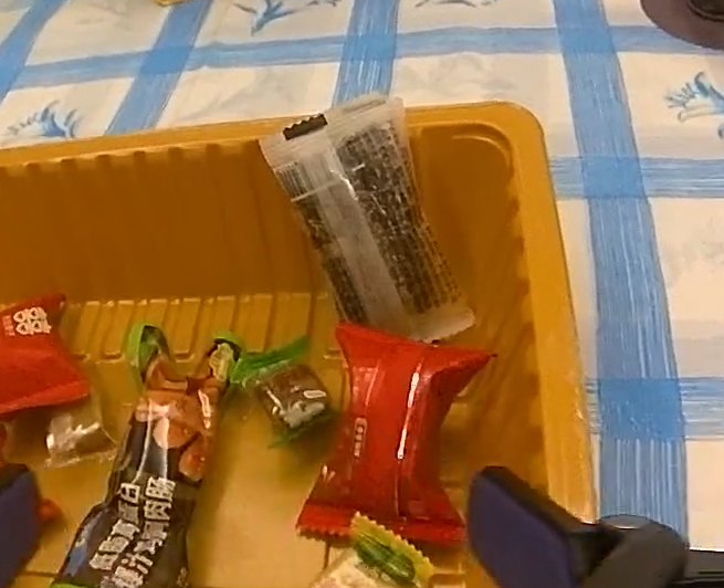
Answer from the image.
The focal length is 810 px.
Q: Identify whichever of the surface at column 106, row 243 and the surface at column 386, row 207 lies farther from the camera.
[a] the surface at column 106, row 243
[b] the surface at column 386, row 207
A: a
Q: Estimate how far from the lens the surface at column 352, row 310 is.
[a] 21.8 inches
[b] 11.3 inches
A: b
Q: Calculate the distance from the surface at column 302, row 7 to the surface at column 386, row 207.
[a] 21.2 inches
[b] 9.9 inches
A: b
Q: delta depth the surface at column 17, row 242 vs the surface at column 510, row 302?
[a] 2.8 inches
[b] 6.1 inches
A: a
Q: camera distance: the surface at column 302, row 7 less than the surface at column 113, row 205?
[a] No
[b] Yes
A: a
